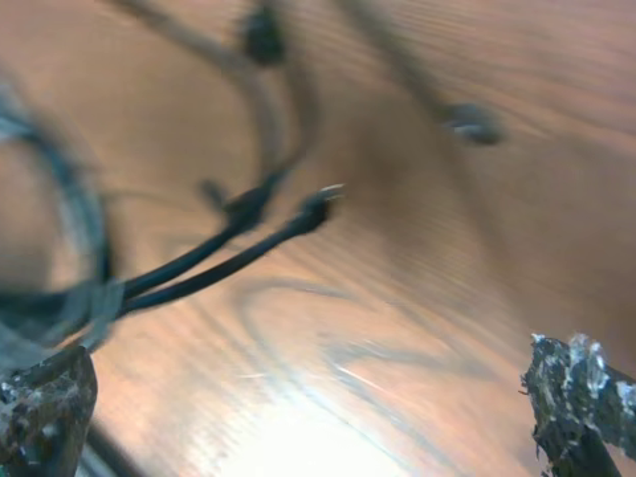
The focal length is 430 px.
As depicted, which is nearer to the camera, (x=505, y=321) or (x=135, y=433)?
(x=505, y=321)

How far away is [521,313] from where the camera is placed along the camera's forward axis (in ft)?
0.969

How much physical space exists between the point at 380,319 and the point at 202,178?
0.229m

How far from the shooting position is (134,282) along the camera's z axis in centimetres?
40.8

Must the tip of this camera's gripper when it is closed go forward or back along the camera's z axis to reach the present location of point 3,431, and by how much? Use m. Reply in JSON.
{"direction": "back", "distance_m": 0.030}

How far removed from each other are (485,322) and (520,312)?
2.3cm

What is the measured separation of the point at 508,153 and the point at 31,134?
0.569m

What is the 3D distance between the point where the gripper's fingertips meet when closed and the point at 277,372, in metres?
0.250

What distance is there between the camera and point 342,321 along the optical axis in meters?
0.331

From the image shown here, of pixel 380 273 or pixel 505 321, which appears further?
pixel 380 273

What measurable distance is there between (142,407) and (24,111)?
0.459 meters

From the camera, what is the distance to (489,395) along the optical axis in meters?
0.284

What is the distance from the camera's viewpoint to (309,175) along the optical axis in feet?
1.274

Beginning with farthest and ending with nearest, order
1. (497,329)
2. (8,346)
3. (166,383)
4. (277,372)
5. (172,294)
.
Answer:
(8,346) > (172,294) > (166,383) > (277,372) > (497,329)

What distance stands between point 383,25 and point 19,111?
502mm

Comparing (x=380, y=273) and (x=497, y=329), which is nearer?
(x=497, y=329)

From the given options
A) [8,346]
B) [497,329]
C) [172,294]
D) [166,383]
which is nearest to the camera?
[497,329]

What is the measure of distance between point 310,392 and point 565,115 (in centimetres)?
28.7

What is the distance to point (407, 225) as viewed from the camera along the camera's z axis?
13.48 inches

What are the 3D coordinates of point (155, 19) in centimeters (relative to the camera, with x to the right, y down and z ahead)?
(-21.2, -28.6, 54.8)

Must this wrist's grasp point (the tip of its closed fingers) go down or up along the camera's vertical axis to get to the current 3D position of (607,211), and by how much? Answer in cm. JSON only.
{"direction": "up", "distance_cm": 5.3}

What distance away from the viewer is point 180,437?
33.8 centimetres

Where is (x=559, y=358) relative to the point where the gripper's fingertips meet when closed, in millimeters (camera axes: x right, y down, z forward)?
(51, -11, -10)

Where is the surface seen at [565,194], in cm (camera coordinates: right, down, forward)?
(17.8, -3.2, 31.4)

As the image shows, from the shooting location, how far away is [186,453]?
332mm

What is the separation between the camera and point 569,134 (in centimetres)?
32.9

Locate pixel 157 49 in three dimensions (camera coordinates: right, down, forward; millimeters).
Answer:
(-201, -235, 524)
